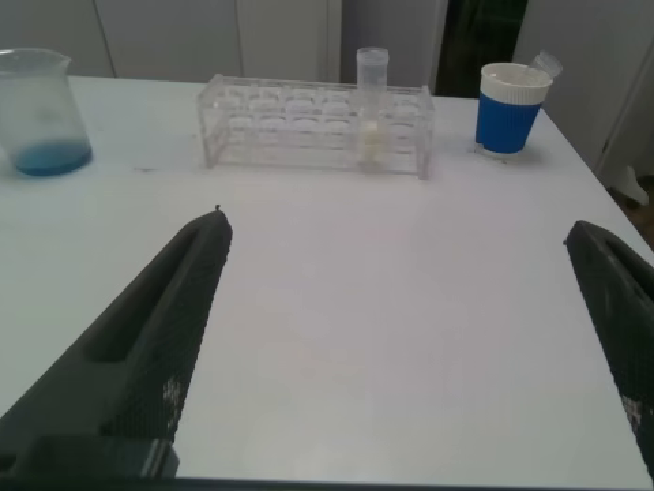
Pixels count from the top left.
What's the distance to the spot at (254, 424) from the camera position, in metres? 0.264m
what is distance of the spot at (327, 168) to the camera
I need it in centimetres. 48.3cm
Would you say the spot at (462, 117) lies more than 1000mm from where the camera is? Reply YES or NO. NO
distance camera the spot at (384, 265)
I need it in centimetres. 36.7cm
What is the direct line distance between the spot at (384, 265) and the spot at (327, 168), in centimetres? 16.0cm
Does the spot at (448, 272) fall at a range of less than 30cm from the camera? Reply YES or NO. NO
